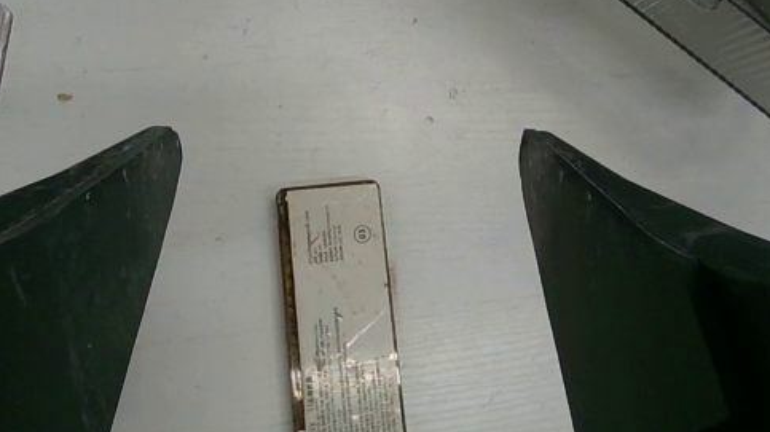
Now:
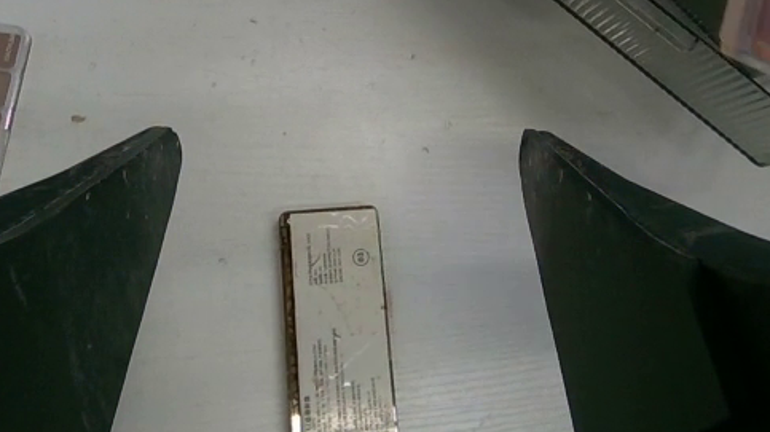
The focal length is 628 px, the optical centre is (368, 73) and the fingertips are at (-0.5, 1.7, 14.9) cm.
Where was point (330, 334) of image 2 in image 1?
[331, 313]
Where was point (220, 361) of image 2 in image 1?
[220, 342]
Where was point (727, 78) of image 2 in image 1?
[754, 39]
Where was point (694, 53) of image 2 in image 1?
[717, 12]
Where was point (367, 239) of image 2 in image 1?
[369, 215]
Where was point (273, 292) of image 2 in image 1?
[272, 271]
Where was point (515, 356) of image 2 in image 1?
[526, 330]
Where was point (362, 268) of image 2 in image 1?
[364, 245]
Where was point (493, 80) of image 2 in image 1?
[501, 43]
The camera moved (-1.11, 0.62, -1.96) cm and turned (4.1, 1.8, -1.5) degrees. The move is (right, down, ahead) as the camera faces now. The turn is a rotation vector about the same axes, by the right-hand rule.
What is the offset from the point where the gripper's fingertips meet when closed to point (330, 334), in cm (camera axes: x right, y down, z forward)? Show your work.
Match in image 1: (331, 313)
Lens distortion: small
Corrected for the turn = (331, 313) rotated by (-4.1, -1.8, 1.5) degrees = (303, 365)
Parallax in y = 365 - 334 = 31 px
Pixels from centre = 365 - 73 = 292 px
Depth = (focal length * move down - pixels from centre * move ahead) / parallax = (628 * 0.62 - 292 * (-1.96)) / 31 = (389.36 - (-572.32)) / 31 = 961.68 / 31 = 31.0 cm
Right of the camera = (x - centre x) * depth / focal length = (330 - 368) * 31.0 / 628 = -1.9 cm
Down from the camera = (y - centre y) * depth / focal length = (334 - 73) * 31.0 / 628 = 12.9 cm
Offset = (right, down, depth) - fingertips = (-1.9, 12.9, 31.0) - (-0.5, 1.7, 14.9) = (-1.4, 11.2, 16.1) cm
Between the fingers? no
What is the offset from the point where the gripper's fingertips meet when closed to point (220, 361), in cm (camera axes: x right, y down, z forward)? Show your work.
Match in image 1: (220, 342)
Lens distortion: small
Corrected for the turn = (220, 342) rotated by (-4.1, -1.8, 1.5) degrees = (186, 395)
Parallax in x = 186 - 220 = -34 px
Pixels from centre = 186 - 368 = -182 px
Depth = (focal length * move right - pixels from centre * move ahead) / parallax = (628 * (-1.11) - (-182) * (-1.96)) / (-34) = (-697.08 - 356.72) / (-34) = -1053.8 / (-34) = 31.0 cm
Right of the camera ~ -7.4 cm
Down from the camera ~ 14.3 cm
Offset = (right, down, depth) - fingertips = (-7.4, 14.3, 31.0) - (-0.5, 1.7, 14.9) = (-6.9, 12.6, 16.1) cm
Between the fingers? no
